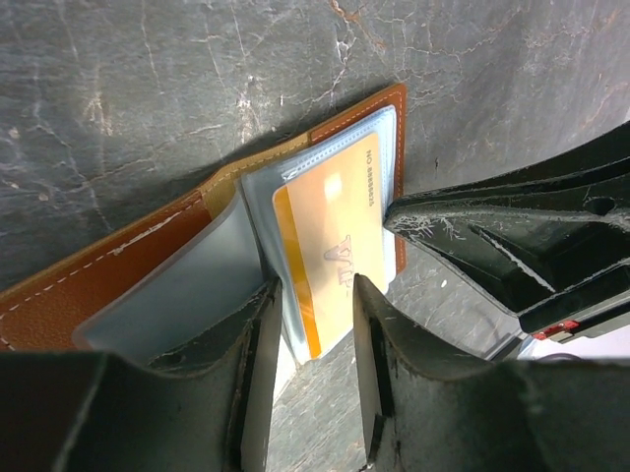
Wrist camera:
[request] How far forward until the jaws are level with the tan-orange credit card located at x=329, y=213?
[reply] 17 millimeters.
